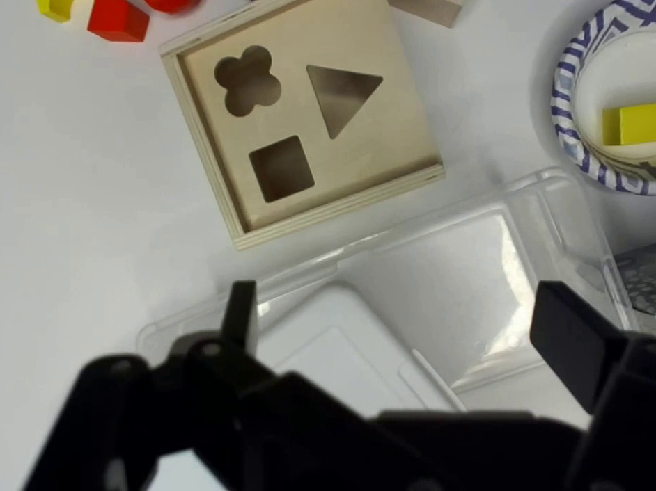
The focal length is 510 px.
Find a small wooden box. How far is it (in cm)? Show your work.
Location: (290, 76)
Endpoints: (195, 143), (408, 67)
Size in pixels = sqrt((408 - 195)^2 + (143 - 67)^2) = 226 px
Actual size ≈ 14.0 cm
Distance from the camera = focal length * actual size / size in pixels = 510 * 14.0 / 226 = 31.6 cm
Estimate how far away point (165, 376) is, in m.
0.114
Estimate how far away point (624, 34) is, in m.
0.392
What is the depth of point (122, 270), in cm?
49.9
